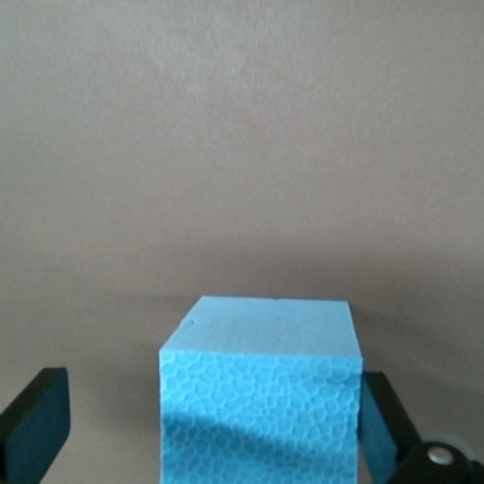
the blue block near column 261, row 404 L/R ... right
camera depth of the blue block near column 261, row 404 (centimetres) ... 14.2
